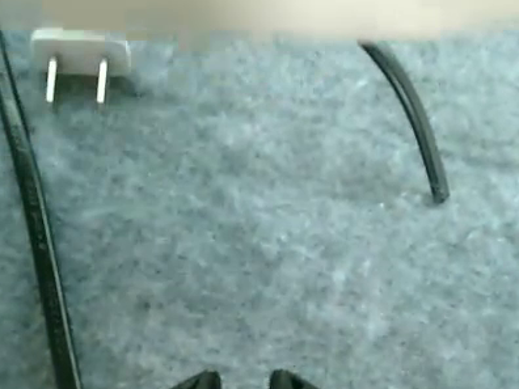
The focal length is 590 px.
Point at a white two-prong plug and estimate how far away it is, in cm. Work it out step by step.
Location: (60, 51)
Endpoints: (34, 65), (130, 65)
Size in pixels = 130 - 34 = 96 px
Physical size ≈ 2.5 cm
Distance from the camera = focal length · physical size / size in pixels = 590 · 2.5 / 96 = 15.4 cm
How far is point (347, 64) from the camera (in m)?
0.172
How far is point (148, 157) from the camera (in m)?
0.154
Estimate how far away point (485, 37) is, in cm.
18.3
